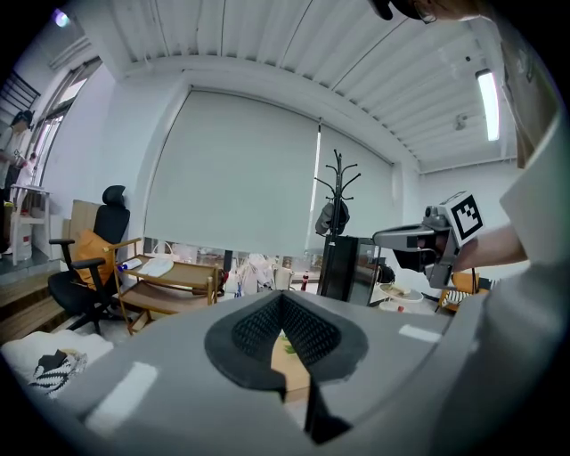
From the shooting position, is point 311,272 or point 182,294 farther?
point 311,272

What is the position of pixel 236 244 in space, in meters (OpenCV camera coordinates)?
(-0.479, 0.194, 1.324)

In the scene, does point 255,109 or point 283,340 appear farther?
point 255,109

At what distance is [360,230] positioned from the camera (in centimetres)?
183.7

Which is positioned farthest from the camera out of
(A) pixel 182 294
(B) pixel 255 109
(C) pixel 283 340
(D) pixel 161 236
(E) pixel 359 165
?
(E) pixel 359 165

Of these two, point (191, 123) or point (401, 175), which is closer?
point (191, 123)

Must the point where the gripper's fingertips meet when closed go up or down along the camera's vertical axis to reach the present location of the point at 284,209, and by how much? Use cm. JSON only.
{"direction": "up", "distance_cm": 23.0}

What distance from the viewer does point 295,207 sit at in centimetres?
152.2

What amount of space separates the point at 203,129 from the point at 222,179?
653 millimetres

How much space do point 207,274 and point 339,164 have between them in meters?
1.352

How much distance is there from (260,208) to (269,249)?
0.450 meters

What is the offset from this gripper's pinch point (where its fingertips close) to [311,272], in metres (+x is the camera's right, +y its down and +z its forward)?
(0.364, 0.571, 1.616)

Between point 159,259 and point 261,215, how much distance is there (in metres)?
0.993

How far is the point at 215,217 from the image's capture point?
125.8 centimetres

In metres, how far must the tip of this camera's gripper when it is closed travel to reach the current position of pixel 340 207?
1.081

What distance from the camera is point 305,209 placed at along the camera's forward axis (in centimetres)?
156.3

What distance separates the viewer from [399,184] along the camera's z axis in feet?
6.764

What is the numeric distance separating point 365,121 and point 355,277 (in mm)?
2226

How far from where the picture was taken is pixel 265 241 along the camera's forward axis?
142.0cm

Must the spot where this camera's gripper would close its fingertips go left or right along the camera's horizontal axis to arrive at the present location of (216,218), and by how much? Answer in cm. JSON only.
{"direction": "left", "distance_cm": 67.1}

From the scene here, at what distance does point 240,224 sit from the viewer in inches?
52.65

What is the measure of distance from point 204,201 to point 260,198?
574mm

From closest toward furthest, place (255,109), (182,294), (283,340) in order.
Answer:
1. (283,340)
2. (182,294)
3. (255,109)

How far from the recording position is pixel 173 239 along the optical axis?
1.118 meters

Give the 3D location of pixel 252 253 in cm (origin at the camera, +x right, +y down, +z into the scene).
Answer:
(-33.3, 30.0, 140.9)

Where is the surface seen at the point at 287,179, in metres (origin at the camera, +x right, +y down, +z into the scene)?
(0.043, -0.527, 1.487)

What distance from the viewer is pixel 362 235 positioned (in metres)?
1.852
